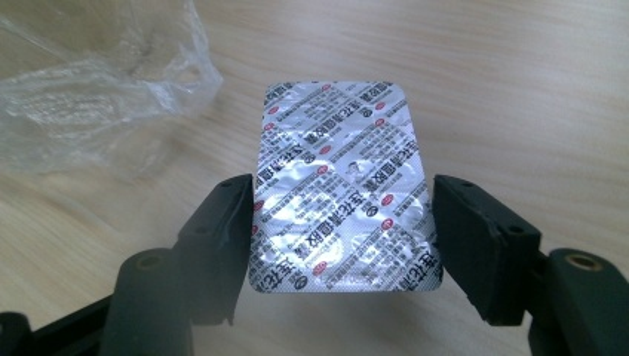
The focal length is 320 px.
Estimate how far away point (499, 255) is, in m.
0.07
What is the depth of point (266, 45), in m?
0.24
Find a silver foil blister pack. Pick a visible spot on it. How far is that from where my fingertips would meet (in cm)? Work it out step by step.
Where the fingertips would meet: pixel (339, 196), depth ≈ 11.2 cm
Silver foil blister pack: pixel (343, 238), depth ≈ 8.5 cm
Forward = object depth − fingertip depth = 8.5 − 11.2 = -2.7 cm
Right of the fingertips ≈ -0.1 cm
Down from the fingertips ≈ 0.9 cm
Distance = √(forward² + right² + down²) = √((-2.7)² + (-0.1)² + 0.9²) = 2.8 cm
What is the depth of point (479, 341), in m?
0.12
